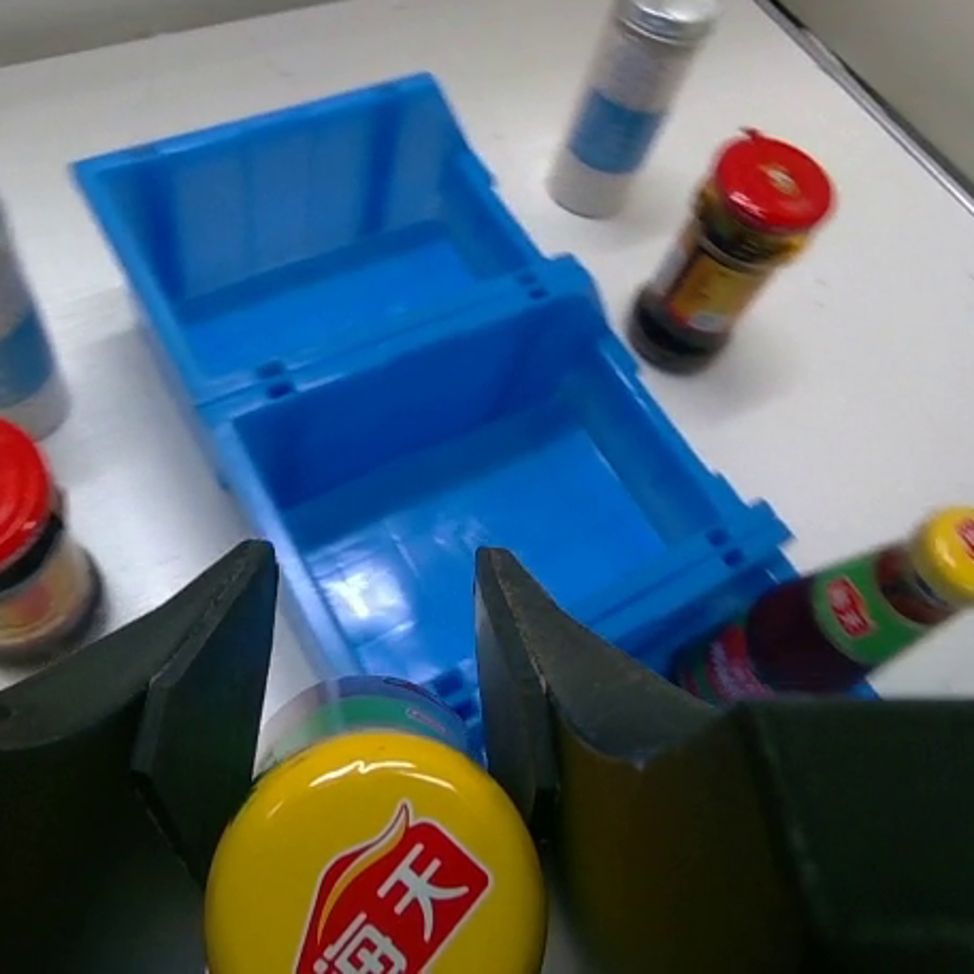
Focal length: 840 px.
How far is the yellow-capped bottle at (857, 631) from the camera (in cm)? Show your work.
Real span ≈ 4.1 cm
Edge pixels: (825, 567), (875, 668)
Apparent span = √((875 − 825)² + (668 − 567)²) = 113 px
Distance from the camera = focal length × real span ÷ apparent span = 840 × 4.1 ÷ 113 = 30.5 cm
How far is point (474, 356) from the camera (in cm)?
41.2
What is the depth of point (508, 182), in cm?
59.3
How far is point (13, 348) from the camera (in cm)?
38.3
